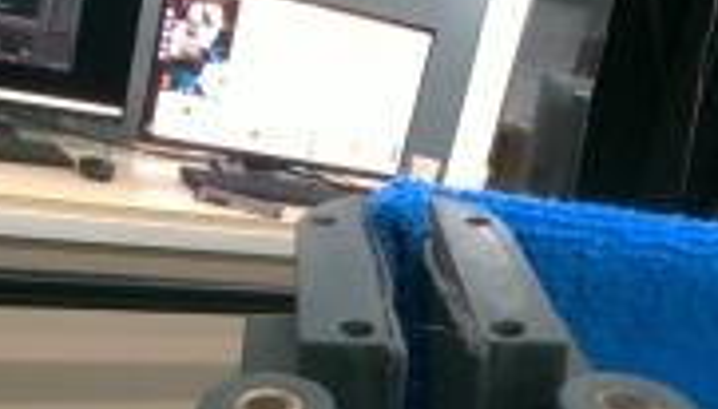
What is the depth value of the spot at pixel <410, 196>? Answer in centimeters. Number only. 10.9
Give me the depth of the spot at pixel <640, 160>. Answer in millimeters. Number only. 1573
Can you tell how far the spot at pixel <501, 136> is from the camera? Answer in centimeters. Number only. 549.5
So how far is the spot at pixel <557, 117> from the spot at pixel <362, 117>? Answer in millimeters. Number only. 810
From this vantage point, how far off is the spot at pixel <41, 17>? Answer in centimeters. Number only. 161.2
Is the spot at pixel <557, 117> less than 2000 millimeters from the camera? No
